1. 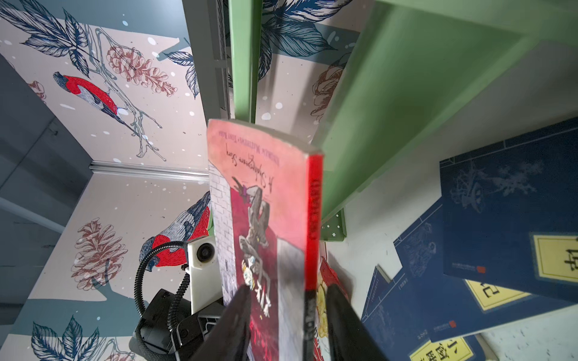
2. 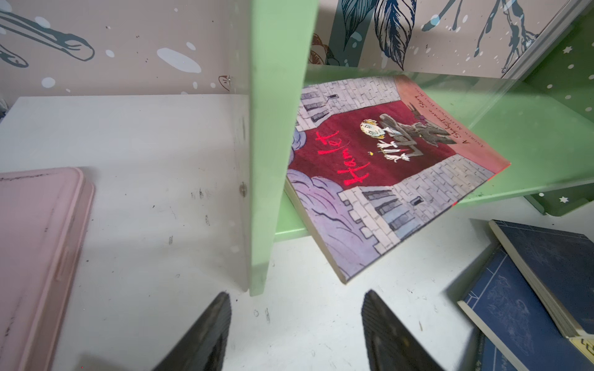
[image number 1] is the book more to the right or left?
right
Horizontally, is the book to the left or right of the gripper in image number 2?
right
